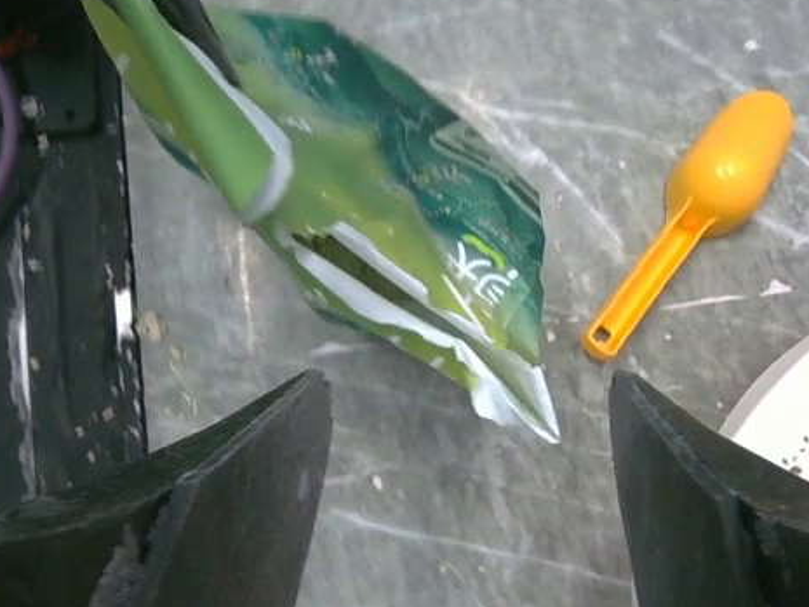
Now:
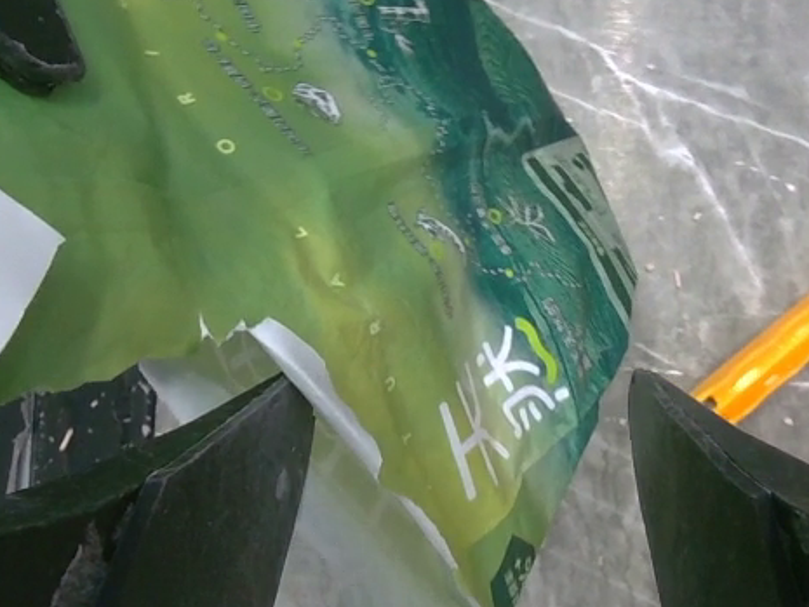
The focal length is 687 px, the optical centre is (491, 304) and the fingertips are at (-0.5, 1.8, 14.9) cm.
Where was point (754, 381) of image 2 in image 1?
[632, 311]
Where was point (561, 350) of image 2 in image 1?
[501, 246]
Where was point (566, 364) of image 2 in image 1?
[508, 254]
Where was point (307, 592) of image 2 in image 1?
[315, 579]
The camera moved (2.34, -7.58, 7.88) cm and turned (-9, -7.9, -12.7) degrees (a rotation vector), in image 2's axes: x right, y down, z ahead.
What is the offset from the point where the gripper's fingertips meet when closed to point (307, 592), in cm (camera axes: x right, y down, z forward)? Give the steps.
Same point in image 1: (315, 579)
Lens distortion: small
Corrected for the turn = (315, 579) rotated by (9, 7.9, 12.7) degrees = (378, 424)
Shift in y = 424 - 592 = -168 px
Pixels from centre = 424 - 304 = 120 px
Depth = (focal length · move down - pixels from centre · move ahead) / shift = (687 · (-7.58) - 120 · 7.88) / (-168) = (-5207.46 - 945.6) / (-168) = -6153.06 / (-168) = 36.6 cm
Right of the camera = (x - centre x) · depth / focal length = (307 - 491) · 36.6 / 687 = -9.8 cm
Down from the camera = (y - centre y) · depth / focal length = (592 - 304) · 36.6 / 687 = 15.3 cm
From the fingertips = (right, down, depth) - fingertips = (-9.8, 15.3, 36.6) - (-0.5, 1.8, 14.9) = (-9.3, 13.5, 21.7) cm
Between the fingers? no
